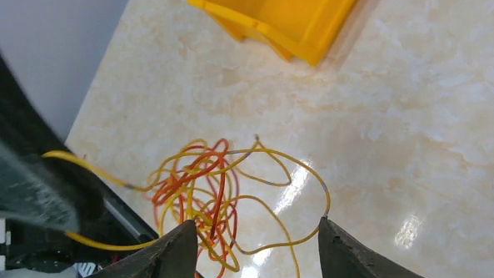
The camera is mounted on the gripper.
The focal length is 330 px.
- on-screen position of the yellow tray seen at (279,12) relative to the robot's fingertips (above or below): above
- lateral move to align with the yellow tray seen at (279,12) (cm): right 2.2
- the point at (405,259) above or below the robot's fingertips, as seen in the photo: below
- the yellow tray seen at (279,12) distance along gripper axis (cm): 35.7
